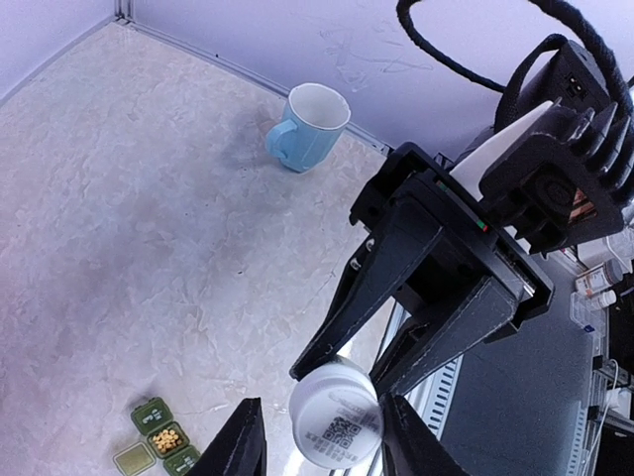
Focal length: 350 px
Assuming they are the same real size, which would fill more of this camera's frame, the pale blue mug or the white pill bottle at <333, 406>? Answer: The white pill bottle.
If the white pill bottle at <333, 406> is ranked as less distant from the camera than the pale blue mug, is that ranking wrong or correct? Answer: Correct.
